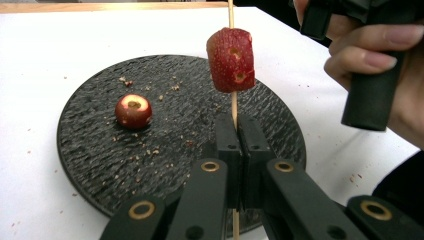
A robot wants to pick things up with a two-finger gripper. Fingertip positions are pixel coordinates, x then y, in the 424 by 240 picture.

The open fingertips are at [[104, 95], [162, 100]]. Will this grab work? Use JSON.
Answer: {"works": false, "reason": "slips"}

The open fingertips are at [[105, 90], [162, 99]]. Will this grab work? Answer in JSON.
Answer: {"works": false, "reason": "misses"}

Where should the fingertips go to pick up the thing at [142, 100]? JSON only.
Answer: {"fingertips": [[100, 112], [163, 116]]}

